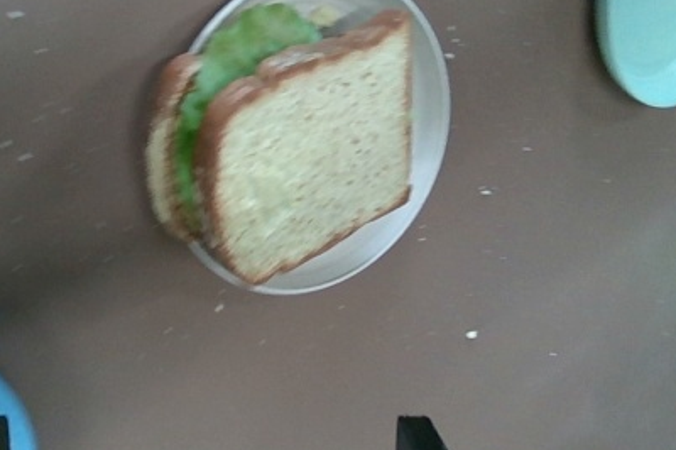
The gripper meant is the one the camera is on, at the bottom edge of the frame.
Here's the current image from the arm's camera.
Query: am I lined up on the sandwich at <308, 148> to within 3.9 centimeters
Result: no
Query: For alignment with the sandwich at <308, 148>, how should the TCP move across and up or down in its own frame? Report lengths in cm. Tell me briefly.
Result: Move 4.0 centimeters to the right and 6.5 centimeters up.
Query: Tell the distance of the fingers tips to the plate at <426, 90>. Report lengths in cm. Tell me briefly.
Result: Approximately 32.3 centimeters.
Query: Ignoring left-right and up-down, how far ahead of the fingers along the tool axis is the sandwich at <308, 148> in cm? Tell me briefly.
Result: That'd be 16.2 centimeters.
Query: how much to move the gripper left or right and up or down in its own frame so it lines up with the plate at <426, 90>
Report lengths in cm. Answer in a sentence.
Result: It's 12.9 centimeters to the right and 9.9 centimeters up in the gripper's frame.
